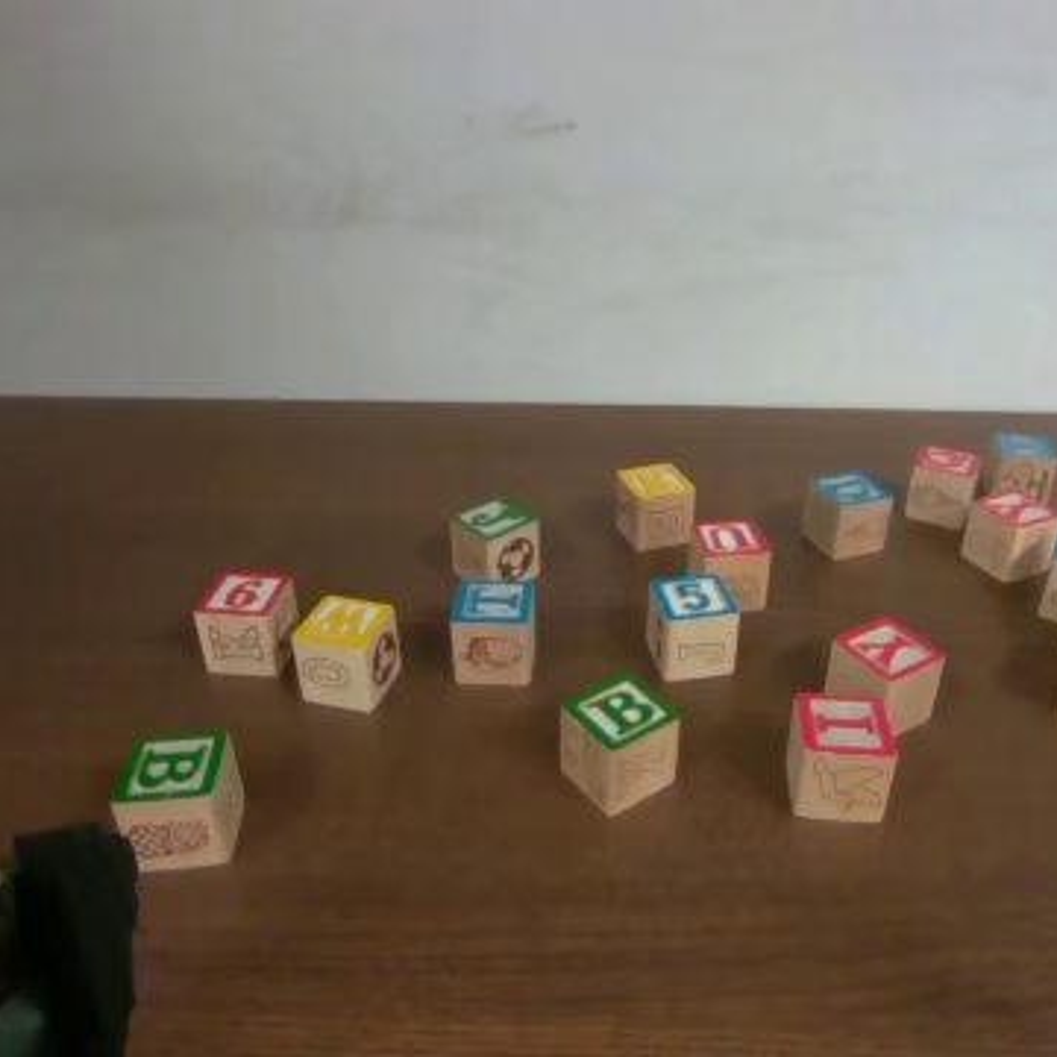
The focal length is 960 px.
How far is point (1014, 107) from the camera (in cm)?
53.2
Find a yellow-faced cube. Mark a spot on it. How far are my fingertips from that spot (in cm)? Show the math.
Where the fingertips would meet: at (595, 868), depth ~ 9.5 cm
Yellow-faced cube: at (350, 632), depth ~ 35.9 cm
Forward = object depth - fingertip depth = 35.9 - 9.5 = 26.4 cm
Right of the fingertips ~ -9.5 cm
Down from the fingertips ~ 0.5 cm
Distance = sqrt(forward**2 + right**2 + down**2) = sqrt(26.4**2 + (-9.5)**2 + 0.5**2) = 28.1 cm
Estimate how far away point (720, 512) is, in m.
0.504
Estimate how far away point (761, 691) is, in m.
0.378
